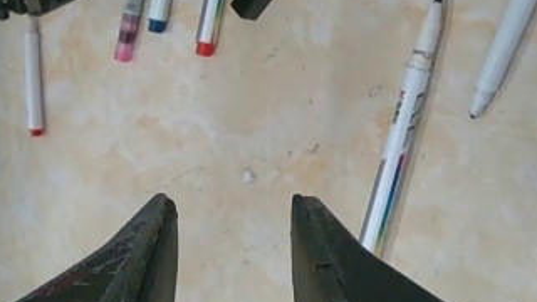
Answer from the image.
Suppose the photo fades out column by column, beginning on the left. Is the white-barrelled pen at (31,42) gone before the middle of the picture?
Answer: yes
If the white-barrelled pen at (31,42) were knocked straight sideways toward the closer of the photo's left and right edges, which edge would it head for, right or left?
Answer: left
